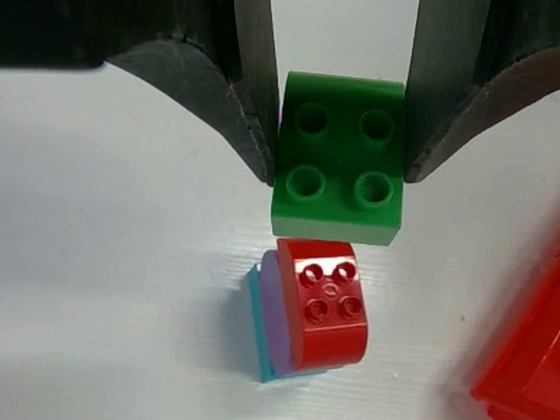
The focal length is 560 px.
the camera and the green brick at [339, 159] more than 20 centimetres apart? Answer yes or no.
No
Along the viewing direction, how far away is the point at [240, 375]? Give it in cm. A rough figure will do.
30
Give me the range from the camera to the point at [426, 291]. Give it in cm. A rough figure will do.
35
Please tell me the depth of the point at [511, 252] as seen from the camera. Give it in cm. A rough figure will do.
38
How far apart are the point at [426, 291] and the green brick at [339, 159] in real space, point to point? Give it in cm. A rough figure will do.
23
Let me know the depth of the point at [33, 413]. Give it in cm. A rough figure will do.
26
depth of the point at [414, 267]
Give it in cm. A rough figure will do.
35
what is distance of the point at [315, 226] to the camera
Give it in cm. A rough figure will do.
14
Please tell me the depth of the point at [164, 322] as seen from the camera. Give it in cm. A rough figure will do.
30
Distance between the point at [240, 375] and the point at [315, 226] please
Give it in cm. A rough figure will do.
18
